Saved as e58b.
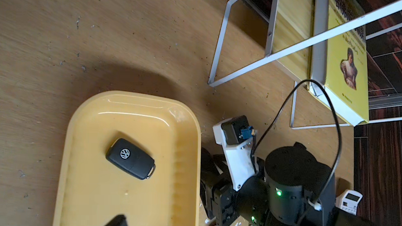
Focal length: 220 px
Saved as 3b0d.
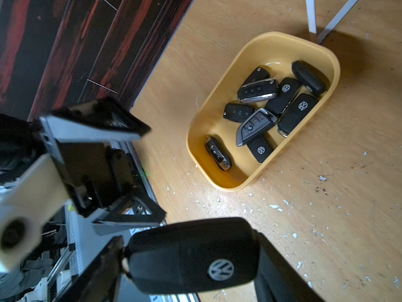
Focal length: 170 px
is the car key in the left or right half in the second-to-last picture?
left
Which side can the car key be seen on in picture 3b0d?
right
